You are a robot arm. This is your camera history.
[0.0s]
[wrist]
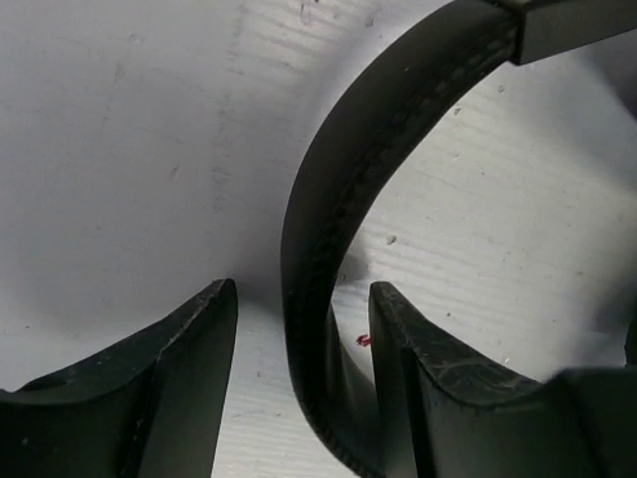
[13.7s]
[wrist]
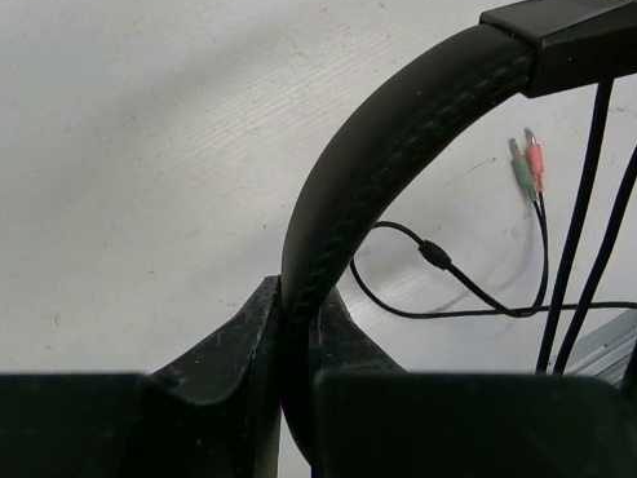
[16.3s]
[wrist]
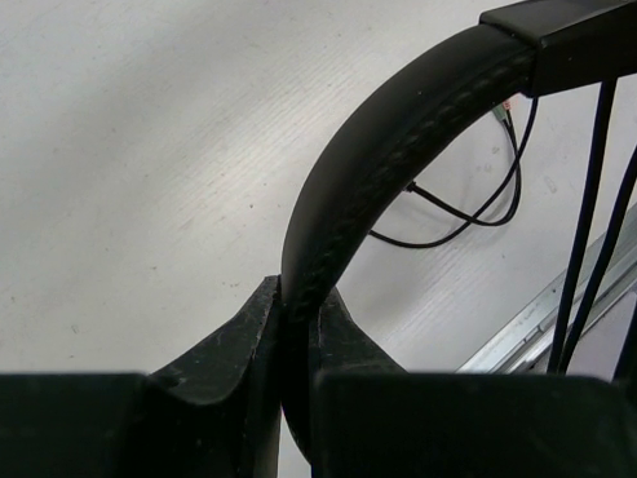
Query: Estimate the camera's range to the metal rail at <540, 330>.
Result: 38.8cm
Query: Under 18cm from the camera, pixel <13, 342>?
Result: no
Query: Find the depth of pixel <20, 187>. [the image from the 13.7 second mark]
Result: 31.5cm
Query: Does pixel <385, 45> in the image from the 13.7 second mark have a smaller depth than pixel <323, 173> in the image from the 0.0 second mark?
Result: no
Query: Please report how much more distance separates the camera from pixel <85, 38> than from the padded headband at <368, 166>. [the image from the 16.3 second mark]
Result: 25.1cm
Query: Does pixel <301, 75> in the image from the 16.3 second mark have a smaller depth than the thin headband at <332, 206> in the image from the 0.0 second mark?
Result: no
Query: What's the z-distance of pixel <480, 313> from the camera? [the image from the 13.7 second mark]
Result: 36.9cm
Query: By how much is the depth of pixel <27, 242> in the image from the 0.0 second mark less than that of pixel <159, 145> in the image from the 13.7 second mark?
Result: 19.1cm
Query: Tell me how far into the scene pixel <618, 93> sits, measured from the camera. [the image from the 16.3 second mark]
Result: 40.0cm
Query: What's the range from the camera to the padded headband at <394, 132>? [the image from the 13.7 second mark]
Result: 9.5cm
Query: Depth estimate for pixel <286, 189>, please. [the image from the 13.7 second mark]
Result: 34.0cm
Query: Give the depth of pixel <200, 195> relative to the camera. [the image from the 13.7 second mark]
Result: 33.2cm
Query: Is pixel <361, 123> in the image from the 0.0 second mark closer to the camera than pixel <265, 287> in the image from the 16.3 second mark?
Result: yes
